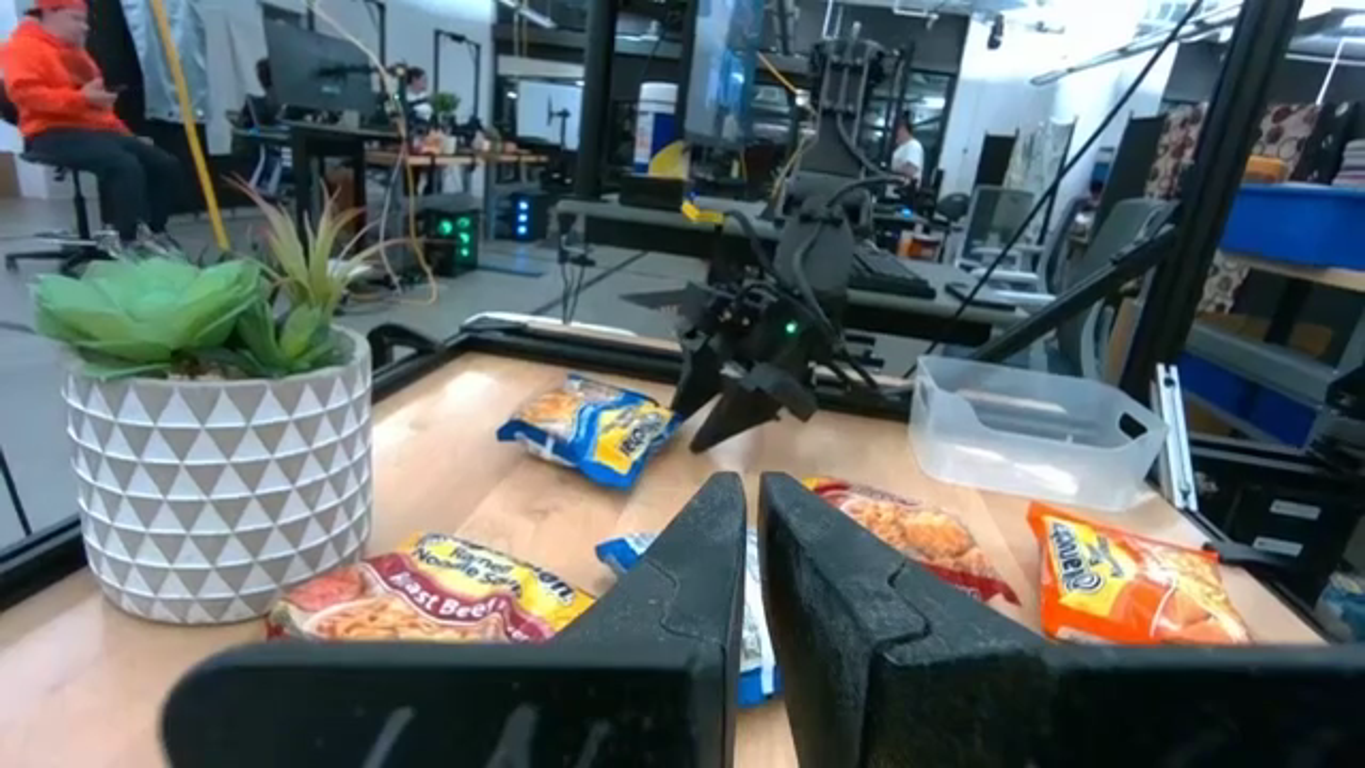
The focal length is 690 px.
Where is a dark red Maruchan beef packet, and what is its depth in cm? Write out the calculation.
Position in the image: (930, 536)
Opposite edges: (843, 480), (1010, 587)
Size in the image = √((1010 − 843)² + (587 − 480)²) = 198 px
Physical size ≈ 12.0 cm
Depth = focal length × physical size ÷ size in the image = 690 × 12.0 ÷ 198 = 41.8 cm
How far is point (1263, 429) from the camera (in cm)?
236.7
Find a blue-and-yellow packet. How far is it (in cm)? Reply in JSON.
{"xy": [589, 425], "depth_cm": 52.6}
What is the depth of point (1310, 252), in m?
2.08
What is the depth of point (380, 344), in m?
0.72
